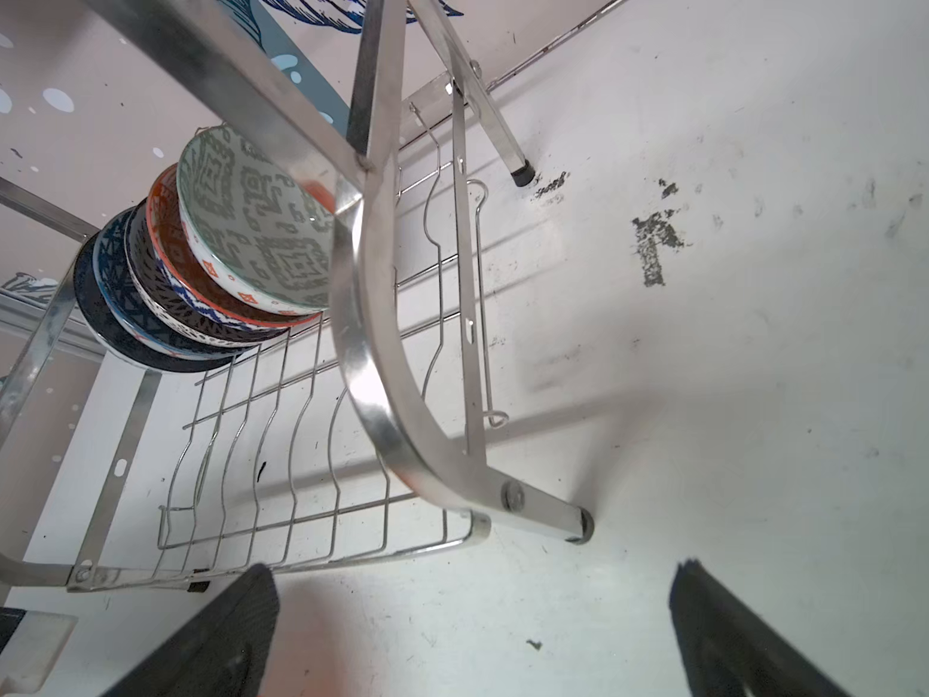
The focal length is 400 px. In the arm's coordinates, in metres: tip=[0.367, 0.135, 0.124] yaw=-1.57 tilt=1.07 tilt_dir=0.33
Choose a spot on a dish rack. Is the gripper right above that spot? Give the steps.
Dish rack: pixel (414, 479)
Going straight down, the gripper lands at: (598, 589)
Gap right in the image ≈ -0.011 m
Gap up in the image ≈ 0.022 m
Image right, in the arm's axes = (cos(yaw), sin(yaw)) = (cos(-1.57), sin(-1.57)) = (0.001, -1.000)
Image up, in the arm's axes = (-sin(yaw), cos(yaw)) = (1.000, 0.001)
Move = gap right · image right + gap up · image up = -0.011 · (0.001, -1.000) + 0.022 · (1.000, 0.001) = (0.022, 0.011) m
Goal = tip + move = (0.367, 0.135) + (0.022, 0.011) = (0.389, 0.146) m
Distance to move = √(0.022² + 0.011²) = 0.025 m
Lined up (within 0.02 m)? 0.025 ≥ 0.02, so no
